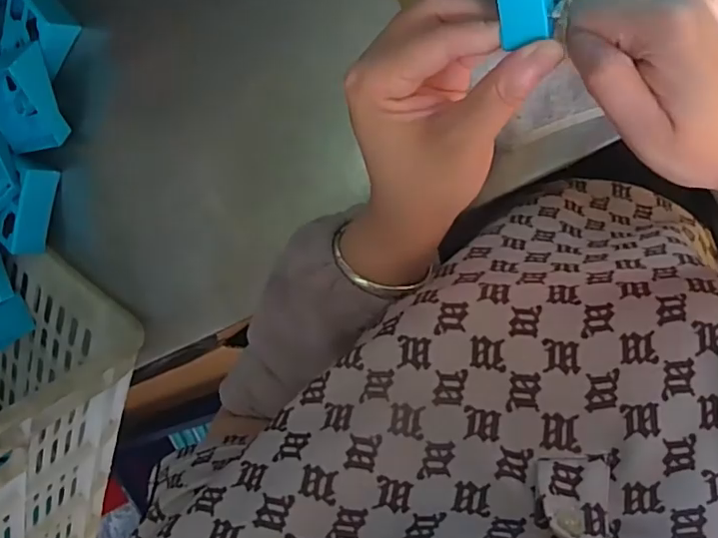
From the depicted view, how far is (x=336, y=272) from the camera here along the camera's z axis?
12.79 inches

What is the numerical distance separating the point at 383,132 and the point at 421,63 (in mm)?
35

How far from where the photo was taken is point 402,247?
300 mm

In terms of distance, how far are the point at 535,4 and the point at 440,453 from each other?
0.184m

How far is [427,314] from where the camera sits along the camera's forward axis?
0.280m

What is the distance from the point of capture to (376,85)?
0.255 m

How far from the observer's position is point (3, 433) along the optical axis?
36.0cm

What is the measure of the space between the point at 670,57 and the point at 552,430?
0.152m

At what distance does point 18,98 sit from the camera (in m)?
0.476

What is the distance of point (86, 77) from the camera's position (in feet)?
1.635

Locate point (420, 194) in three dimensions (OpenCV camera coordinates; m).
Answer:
(0.028, -0.033, 0.275)

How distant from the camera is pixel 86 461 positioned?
0.522 meters

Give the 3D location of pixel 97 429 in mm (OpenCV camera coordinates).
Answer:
(-238, 150, 509)

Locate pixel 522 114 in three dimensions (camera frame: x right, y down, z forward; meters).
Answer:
(0.100, -0.095, 0.361)

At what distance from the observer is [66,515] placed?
0.534 m
